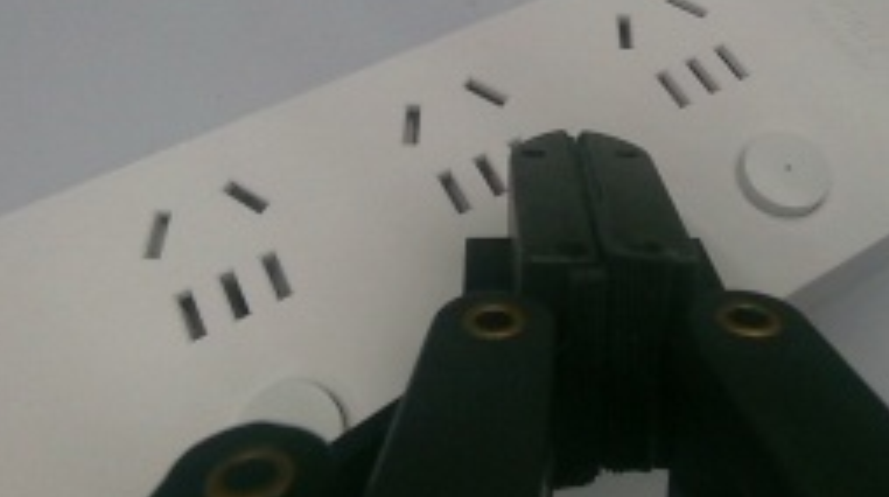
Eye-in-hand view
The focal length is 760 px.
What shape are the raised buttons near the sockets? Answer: They are round, like short discs.
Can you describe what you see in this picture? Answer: A black gripper with closed jaws is held over a white power strip that has several groups of slotted sockets and round white buttons.
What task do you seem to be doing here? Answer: Reaching toward a power strip
Can you estimate how wide the round white button @ (785, 169) actually is? Reply in plain English. Answer: It's about 1.5 centimeters across.
what's the real distance the strip @ (271, 260) to the round white button @ (785, 169)
Reply in plain English. Answer: Looks like 8.0 centimeters.
